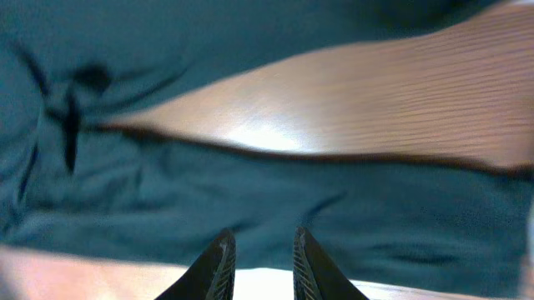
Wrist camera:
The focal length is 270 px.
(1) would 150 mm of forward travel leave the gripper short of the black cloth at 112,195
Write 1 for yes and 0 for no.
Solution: 1
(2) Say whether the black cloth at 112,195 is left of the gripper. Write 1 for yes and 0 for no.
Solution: 1
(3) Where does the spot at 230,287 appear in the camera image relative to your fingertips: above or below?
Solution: below
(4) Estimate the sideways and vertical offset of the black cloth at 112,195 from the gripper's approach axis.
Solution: 193 mm to the left, 123 mm down
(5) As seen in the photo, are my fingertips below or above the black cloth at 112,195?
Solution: below
